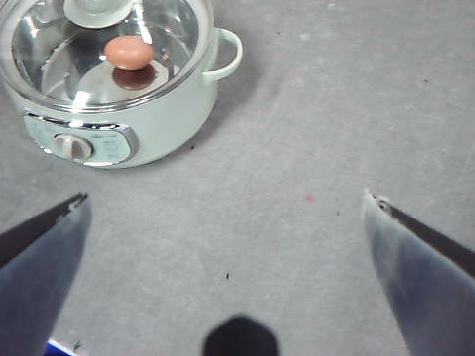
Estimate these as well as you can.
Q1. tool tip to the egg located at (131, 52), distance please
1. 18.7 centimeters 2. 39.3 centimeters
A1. 2

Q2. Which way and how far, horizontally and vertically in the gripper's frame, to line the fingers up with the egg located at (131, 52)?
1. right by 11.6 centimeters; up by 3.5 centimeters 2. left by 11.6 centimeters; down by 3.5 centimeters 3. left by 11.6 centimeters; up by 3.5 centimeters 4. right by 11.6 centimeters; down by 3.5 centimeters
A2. 2

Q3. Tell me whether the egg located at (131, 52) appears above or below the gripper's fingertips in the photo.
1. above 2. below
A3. 1

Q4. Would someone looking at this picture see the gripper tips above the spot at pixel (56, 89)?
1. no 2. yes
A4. 1

